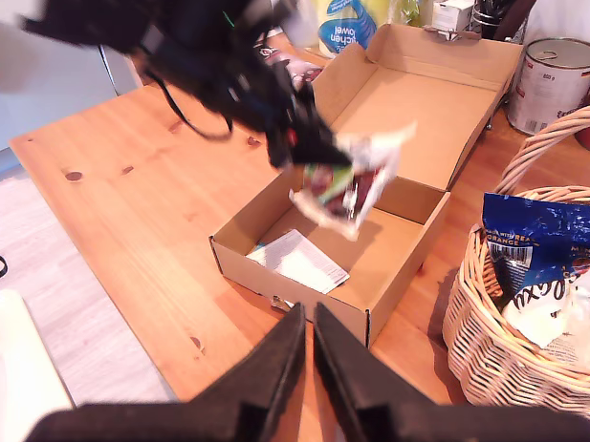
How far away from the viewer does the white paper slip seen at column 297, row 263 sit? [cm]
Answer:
51.7 cm or so.
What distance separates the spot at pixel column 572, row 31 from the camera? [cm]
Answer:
Maybe 66.5 cm.
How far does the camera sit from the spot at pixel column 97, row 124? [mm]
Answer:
814 mm, roughly.
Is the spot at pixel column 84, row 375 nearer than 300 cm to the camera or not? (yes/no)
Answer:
Yes.
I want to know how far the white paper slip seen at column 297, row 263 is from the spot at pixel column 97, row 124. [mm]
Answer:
I'd say 527 mm.
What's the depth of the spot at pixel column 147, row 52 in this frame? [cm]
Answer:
31.4 cm, roughly.
